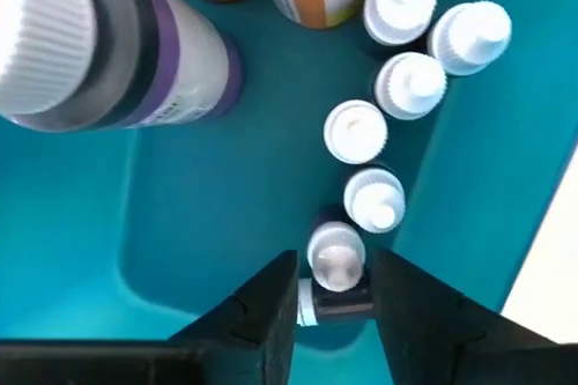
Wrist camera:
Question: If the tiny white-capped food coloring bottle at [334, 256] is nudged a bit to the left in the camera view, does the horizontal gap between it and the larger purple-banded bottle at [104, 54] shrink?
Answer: Yes.

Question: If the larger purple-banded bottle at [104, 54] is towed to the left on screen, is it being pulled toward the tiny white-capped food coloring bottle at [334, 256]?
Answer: No.

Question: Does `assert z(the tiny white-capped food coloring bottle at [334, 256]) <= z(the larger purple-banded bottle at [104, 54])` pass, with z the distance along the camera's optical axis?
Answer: No.

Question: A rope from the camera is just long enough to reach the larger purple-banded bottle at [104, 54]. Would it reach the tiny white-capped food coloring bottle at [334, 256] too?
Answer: No.

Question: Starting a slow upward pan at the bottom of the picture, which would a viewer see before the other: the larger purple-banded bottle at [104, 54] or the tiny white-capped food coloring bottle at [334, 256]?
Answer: The tiny white-capped food coloring bottle.

